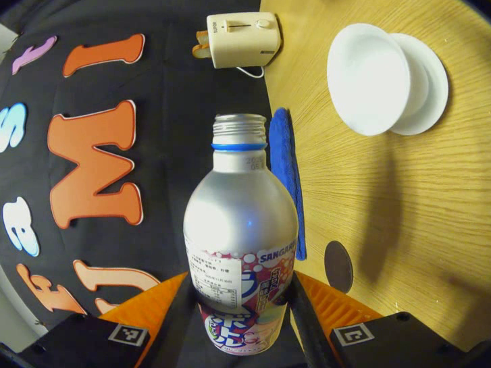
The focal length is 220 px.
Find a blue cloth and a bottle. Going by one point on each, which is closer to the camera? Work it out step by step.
Blue cloth: pixel (281, 136), depth ≈ 46.2 cm
Bottle: pixel (242, 215), depth ≈ 9.3 cm
Depths: 9.3 < 46.2
Closer: bottle
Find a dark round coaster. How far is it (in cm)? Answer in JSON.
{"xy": [338, 260], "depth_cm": 27.9}
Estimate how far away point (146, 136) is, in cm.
54.1
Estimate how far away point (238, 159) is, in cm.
10.3
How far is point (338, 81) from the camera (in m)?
0.126
